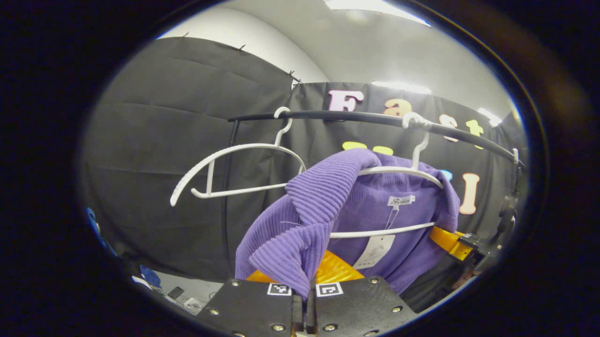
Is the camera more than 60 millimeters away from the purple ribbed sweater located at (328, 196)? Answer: Yes
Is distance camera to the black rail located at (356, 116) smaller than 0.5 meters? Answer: Yes
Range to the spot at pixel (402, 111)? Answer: I'd estimate 86.7 centimeters.
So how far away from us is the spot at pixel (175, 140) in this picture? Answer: It's roughly 62.8 centimeters from the lens.
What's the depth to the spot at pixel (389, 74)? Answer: Maybe 209.6 centimeters.
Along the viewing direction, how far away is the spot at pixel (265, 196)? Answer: Roughly 111.2 centimeters from the viewpoint.
